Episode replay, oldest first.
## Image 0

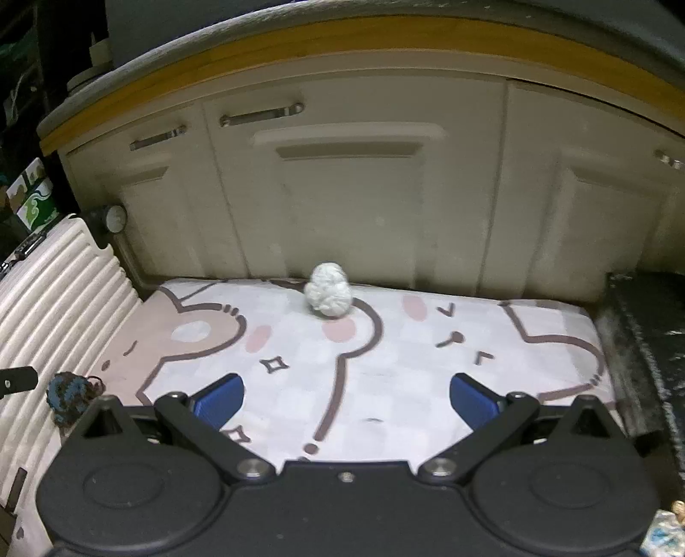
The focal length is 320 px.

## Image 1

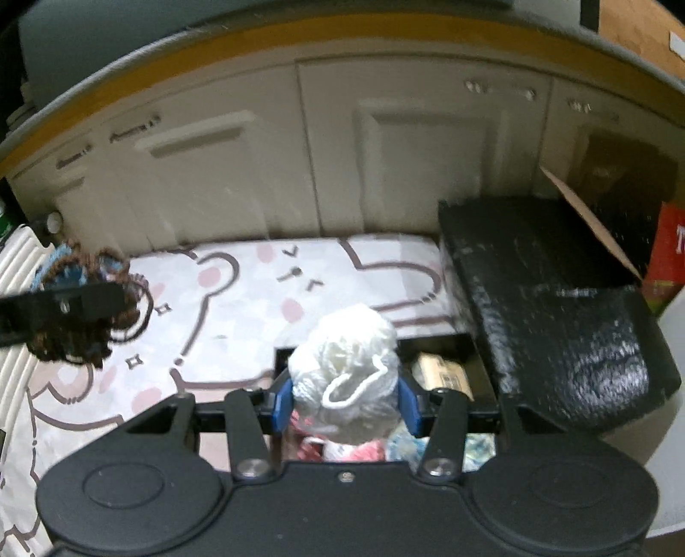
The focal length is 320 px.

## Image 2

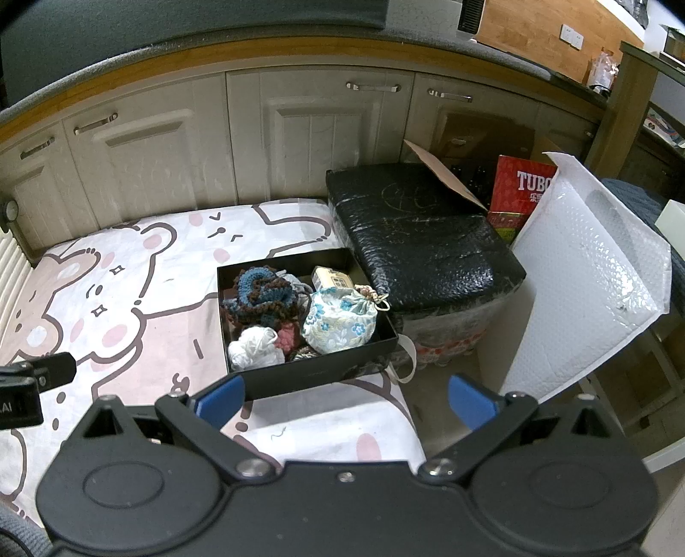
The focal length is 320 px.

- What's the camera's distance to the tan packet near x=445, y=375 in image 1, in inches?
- roughly 12.0 inches
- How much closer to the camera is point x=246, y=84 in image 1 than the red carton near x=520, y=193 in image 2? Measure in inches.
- 7.3 inches
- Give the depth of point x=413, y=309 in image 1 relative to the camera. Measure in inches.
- roughly 16.2 inches
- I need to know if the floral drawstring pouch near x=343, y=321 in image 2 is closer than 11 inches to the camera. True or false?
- false
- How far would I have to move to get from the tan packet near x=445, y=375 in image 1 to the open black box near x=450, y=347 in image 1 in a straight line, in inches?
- roughly 1.2 inches
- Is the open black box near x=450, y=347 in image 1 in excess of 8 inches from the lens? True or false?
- true
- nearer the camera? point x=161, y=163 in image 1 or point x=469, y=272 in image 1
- point x=469, y=272 in image 1
